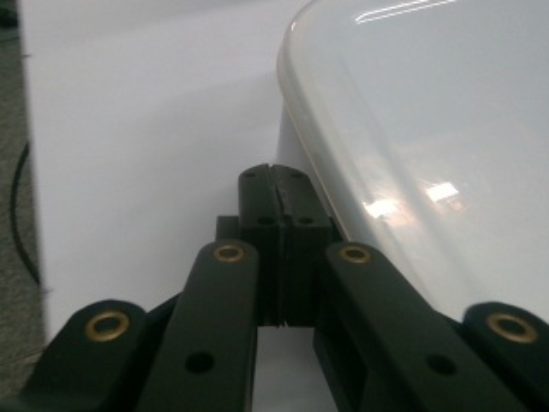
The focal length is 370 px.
Taking depth into account, the point at x=4, y=215 and the point at x=114, y=277 are 85.7 centimeters apart.
The camera's distance to the point at x=313, y=390 comes out to 12.3 centimeters.
The estimated distance from the point at x=205, y=181 to the point at x=313, y=390 is 8.4 centimeters.
The range from the camera to the point at x=114, y=277 is 12.7 centimeters.
Between the point at x=167, y=199 and the point at x=4, y=215, the one lying at greater depth is the point at x=4, y=215.
The distance from the point at x=96, y=227 to the point at x=9, y=88 is 107.6 centimeters.
Seen from the camera, the point at x=9, y=88 lies at a depth of 93.6 centimeters.
The z-distance from the camera to the point at x=205, y=181 is 14.6 centimeters.
